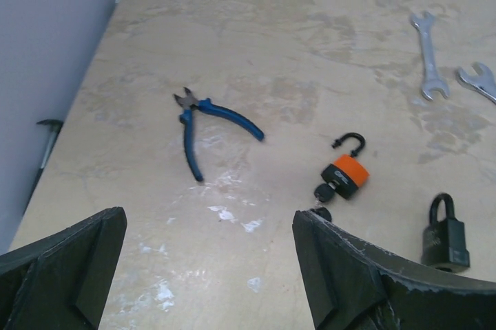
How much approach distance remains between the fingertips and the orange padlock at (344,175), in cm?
Approximately 15.4 centimetres.
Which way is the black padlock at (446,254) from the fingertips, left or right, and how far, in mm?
Just about 228 millimetres to the right.
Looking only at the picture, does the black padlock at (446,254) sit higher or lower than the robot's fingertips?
In the picture, the black padlock at (446,254) appears lower than the robot's fingertips.
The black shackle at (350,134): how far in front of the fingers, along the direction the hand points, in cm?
22.4 centimetres forward.
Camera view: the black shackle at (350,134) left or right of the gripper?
My answer: right.
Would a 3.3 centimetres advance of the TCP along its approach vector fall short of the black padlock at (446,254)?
yes
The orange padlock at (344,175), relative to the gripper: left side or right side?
My answer: right.
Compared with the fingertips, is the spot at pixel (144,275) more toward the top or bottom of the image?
The spot at pixel (144,275) is nearer the bottom of the image than the fingertips.
